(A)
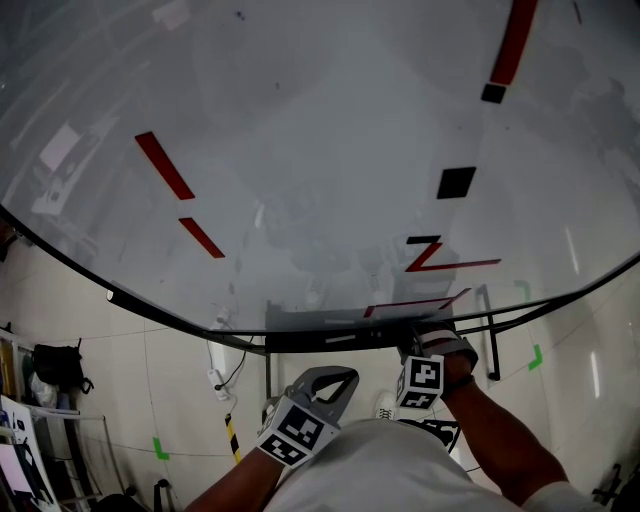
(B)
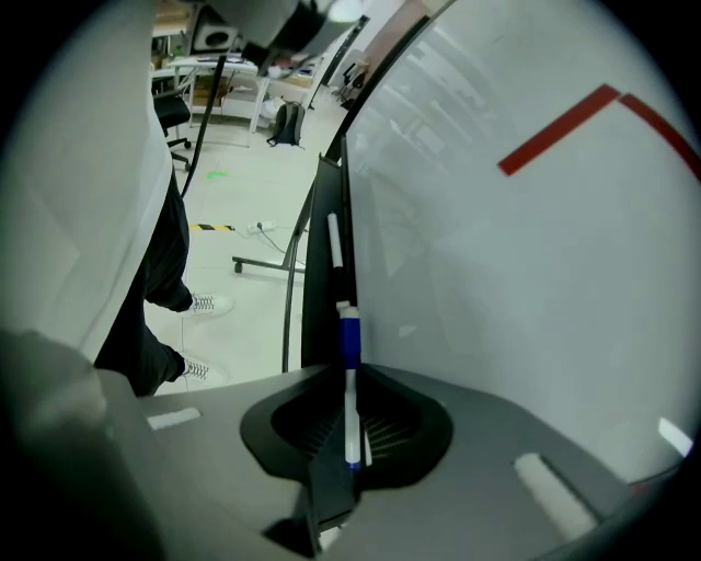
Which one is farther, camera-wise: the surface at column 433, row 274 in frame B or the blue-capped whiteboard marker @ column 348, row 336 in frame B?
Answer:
The blue-capped whiteboard marker @ column 348, row 336 in frame B
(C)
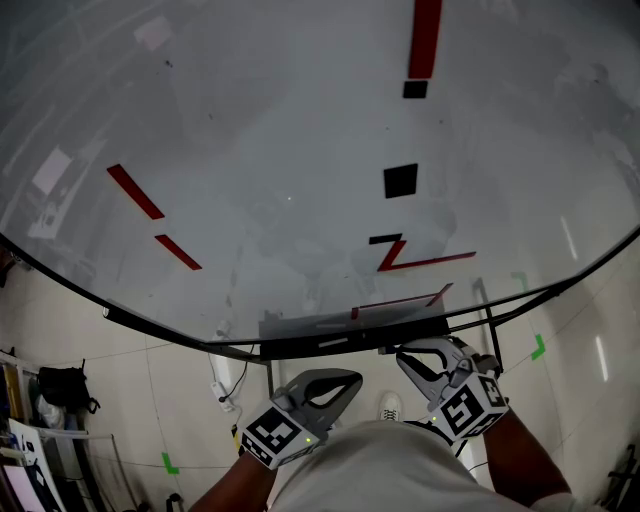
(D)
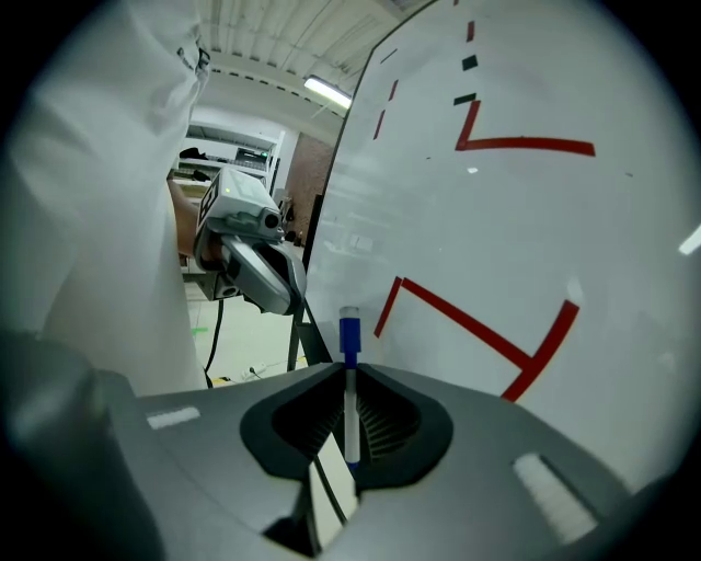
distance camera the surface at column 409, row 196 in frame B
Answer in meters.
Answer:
0.110 metres
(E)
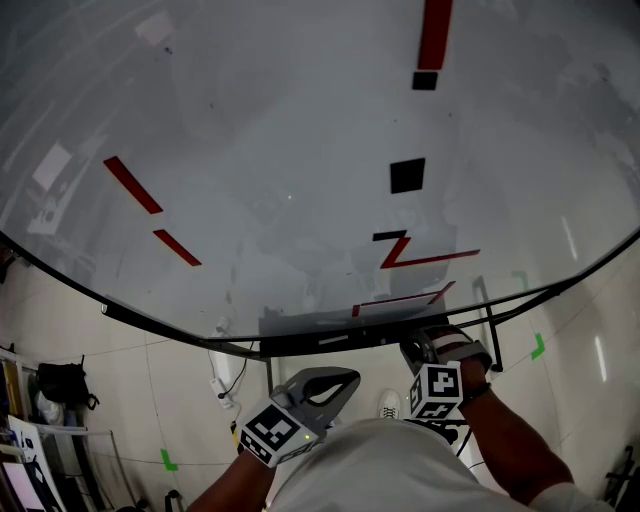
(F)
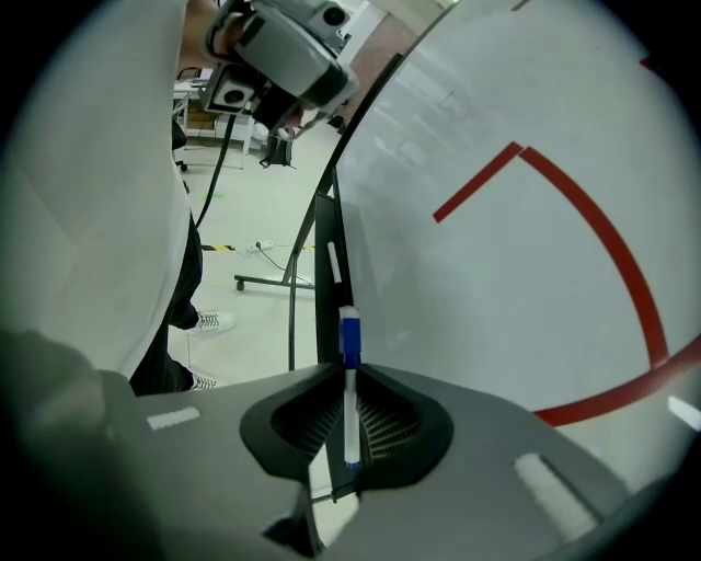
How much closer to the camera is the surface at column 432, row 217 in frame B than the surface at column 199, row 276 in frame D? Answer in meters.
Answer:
0.084 metres
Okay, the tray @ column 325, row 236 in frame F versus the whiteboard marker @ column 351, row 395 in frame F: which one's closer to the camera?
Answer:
The whiteboard marker
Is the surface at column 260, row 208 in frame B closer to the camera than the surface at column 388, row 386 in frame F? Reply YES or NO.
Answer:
NO
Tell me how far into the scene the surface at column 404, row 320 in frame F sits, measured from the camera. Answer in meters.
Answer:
0.132 metres
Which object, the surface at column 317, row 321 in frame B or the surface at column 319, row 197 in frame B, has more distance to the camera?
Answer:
The surface at column 319, row 197 in frame B
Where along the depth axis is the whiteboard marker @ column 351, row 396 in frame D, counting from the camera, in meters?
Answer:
0.106 metres
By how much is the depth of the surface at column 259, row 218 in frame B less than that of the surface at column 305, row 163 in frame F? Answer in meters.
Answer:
0.726 metres
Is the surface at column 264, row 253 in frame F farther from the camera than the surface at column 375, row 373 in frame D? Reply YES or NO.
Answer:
YES
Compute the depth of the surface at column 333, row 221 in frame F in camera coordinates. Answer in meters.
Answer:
0.282 metres
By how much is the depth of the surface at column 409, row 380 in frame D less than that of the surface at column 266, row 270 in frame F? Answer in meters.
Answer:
0.992 metres
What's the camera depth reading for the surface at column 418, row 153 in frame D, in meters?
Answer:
0.156 metres
